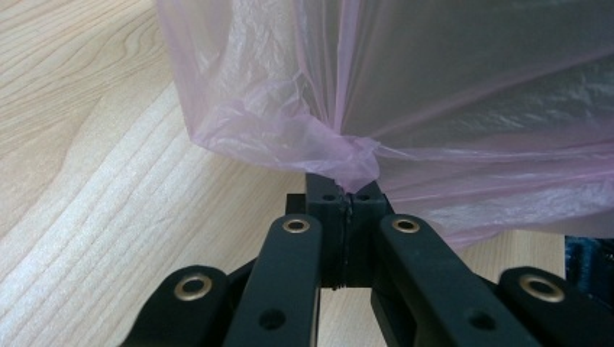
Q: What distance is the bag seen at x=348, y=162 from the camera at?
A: 10.3 centimeters
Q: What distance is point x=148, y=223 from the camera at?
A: 13.2 centimeters
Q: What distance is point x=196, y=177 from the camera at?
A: 14.9 centimeters
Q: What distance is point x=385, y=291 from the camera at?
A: 7.5 centimeters
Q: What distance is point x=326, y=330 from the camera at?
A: 12.7 centimeters
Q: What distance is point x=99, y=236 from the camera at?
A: 12.5 centimeters
